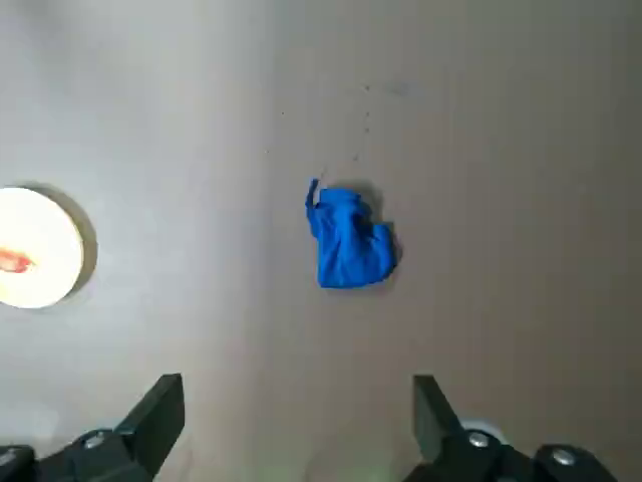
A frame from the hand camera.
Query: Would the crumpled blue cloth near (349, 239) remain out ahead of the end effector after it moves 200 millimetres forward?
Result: yes
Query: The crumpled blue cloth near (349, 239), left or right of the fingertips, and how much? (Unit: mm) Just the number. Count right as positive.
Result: +44
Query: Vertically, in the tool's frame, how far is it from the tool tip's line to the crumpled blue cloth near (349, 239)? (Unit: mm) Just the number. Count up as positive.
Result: +15
